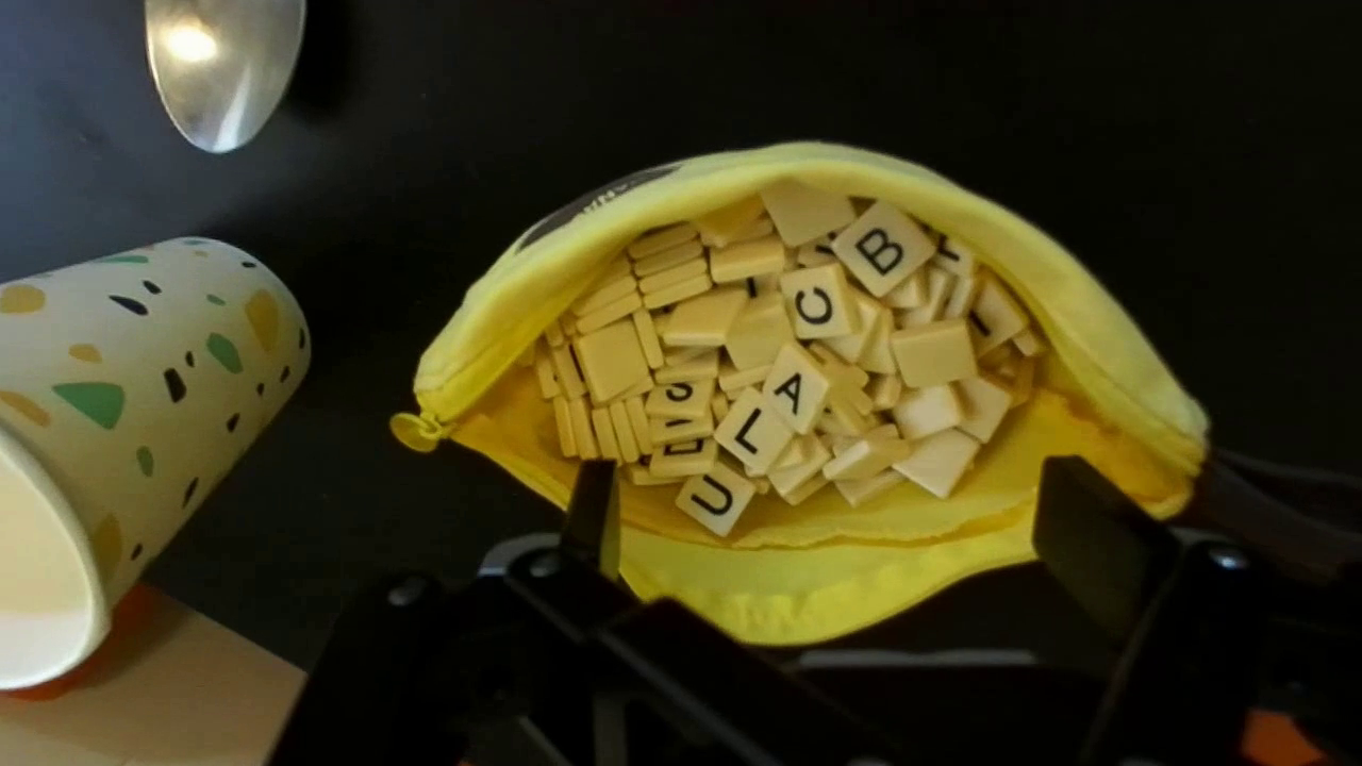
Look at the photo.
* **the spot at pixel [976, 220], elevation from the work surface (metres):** 0.061
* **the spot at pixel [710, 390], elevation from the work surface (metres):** 0.029
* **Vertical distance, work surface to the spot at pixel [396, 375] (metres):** 0.000
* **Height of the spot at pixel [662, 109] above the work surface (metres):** 0.000
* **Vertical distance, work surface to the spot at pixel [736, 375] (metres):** 0.028
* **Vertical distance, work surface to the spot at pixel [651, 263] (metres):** 0.031
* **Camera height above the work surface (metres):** 0.221
